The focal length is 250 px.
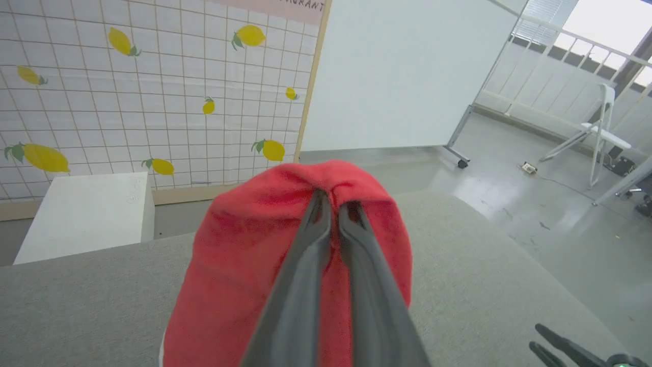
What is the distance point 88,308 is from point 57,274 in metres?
0.063

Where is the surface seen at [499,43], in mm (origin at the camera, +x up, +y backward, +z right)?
(642, -1193, 864)

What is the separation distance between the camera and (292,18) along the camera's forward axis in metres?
0.603

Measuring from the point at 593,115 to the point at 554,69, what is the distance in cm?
51.5

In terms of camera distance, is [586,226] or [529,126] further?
[529,126]

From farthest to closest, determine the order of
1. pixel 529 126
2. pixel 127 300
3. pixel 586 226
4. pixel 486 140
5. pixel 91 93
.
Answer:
pixel 529 126 → pixel 486 140 → pixel 586 226 → pixel 91 93 → pixel 127 300

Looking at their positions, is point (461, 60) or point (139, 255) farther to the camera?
point (461, 60)

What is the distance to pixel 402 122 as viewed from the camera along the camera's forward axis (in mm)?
1241

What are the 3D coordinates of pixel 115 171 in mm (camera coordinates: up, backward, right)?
(9, -643, -539)

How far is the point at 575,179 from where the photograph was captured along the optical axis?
181.0cm

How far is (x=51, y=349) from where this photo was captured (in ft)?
0.673

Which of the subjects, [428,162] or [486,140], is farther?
[486,140]

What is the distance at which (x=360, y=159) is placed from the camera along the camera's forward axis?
1279mm

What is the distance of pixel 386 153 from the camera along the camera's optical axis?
4.653ft

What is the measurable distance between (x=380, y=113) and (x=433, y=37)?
1.187 ft

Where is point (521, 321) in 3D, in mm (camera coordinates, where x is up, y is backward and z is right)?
(-223, -364, 300)

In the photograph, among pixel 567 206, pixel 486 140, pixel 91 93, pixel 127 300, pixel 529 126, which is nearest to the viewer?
pixel 127 300

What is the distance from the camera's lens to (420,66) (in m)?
1.076

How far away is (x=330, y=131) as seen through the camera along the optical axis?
1084 millimetres

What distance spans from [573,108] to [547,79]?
343mm

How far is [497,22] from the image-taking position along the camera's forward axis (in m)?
1.108

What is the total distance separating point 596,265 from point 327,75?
139.6 centimetres

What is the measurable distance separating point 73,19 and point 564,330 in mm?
1004
